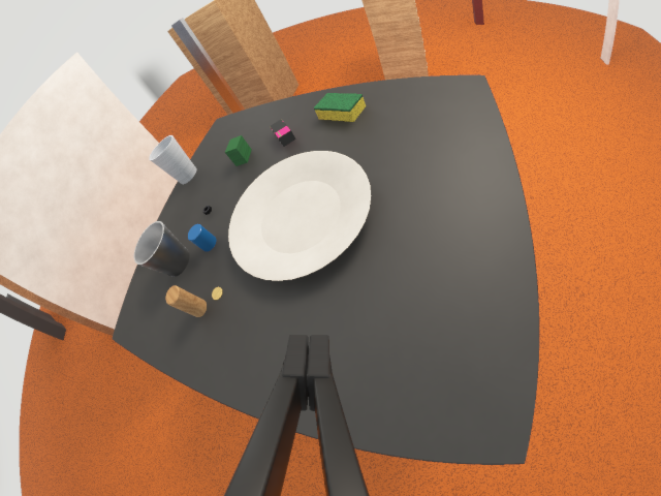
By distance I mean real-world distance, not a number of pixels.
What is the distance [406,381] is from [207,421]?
1158mm

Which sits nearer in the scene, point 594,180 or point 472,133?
point 472,133

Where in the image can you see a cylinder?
(186,302)

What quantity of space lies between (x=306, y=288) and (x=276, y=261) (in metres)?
0.059

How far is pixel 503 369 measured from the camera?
0.227 meters

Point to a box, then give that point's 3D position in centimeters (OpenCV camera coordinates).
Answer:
(282, 132), at (-9.3, -22.4, 50.1)

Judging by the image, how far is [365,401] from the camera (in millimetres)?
262

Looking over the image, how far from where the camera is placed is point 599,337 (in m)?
0.632

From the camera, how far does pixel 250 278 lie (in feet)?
1.277

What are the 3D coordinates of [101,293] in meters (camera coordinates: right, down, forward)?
(-0.751, 0.151, 0.683)

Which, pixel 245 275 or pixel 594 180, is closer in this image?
pixel 245 275

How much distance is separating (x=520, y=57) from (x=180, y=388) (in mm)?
3168

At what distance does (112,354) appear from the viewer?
4.555 ft

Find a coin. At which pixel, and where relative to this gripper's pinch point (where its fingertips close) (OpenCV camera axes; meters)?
(217, 293), offset (-0.162, 0.018, 0.265)

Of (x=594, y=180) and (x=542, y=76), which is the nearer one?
(x=594, y=180)

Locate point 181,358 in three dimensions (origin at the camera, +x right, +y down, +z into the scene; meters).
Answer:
(-0.232, 0.171, 0.364)

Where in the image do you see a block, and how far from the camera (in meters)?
(239,151), 0.507 meters

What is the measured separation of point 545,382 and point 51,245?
162.1 cm

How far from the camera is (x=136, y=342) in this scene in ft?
1.354

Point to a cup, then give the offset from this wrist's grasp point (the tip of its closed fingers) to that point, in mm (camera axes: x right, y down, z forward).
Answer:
(166, 252), offset (-259, -44, 272)

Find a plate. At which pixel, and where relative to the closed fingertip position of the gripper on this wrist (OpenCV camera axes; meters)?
(300, 215), offset (-0.035, -0.100, 0.279)

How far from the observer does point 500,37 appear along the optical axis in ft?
5.478

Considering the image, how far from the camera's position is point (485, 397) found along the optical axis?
0.221 meters
